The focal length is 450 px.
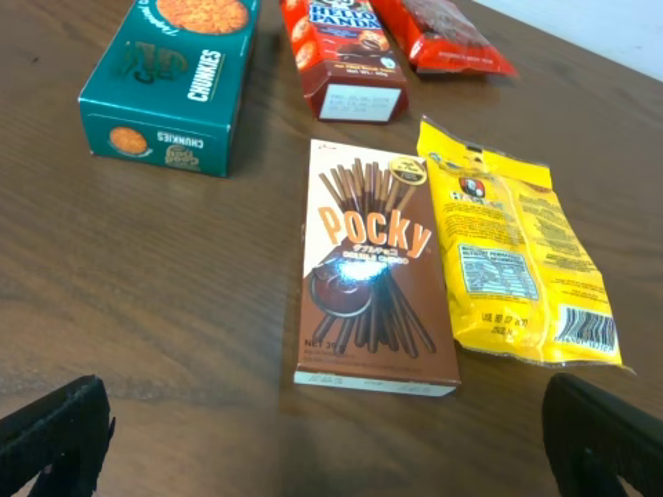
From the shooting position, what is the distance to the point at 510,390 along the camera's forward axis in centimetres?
23.6

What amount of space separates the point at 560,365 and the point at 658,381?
0.209 feet

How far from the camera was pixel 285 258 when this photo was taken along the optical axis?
0.814 feet

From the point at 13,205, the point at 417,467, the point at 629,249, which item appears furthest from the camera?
the point at 629,249

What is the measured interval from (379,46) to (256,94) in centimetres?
9.5

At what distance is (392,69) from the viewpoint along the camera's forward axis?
310mm

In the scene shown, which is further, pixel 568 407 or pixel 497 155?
pixel 497 155

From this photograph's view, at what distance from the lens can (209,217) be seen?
252mm

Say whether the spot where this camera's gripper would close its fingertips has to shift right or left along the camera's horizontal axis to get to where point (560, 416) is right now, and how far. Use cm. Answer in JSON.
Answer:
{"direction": "right", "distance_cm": 4.7}

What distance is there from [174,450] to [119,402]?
0.103 feet

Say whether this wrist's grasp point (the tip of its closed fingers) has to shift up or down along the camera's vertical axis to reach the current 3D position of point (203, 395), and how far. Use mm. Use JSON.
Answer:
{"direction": "down", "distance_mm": 30}

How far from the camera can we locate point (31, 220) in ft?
0.73

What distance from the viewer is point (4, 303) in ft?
0.65

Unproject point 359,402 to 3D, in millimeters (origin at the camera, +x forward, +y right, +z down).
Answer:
(212, 13, 73)

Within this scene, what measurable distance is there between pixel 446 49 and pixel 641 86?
0.27 m

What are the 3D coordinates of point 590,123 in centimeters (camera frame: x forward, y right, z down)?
(41.5, 23.8, -11.5)

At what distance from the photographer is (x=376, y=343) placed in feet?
0.68

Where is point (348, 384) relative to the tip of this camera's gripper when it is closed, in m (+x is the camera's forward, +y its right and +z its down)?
(0.114, 0.011, 0.029)

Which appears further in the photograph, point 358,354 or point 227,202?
point 227,202

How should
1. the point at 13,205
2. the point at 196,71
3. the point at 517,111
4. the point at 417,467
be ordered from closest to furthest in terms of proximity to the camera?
the point at 417,467
the point at 13,205
the point at 196,71
the point at 517,111

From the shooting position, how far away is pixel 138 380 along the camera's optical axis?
0.19 metres

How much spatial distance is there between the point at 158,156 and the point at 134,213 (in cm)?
3.7

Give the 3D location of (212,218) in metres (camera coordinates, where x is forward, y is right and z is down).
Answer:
(0.252, -0.068, -0.017)

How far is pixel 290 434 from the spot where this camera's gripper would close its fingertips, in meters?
0.11

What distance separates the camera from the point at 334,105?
1.025 ft

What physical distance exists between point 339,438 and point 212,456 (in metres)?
0.06
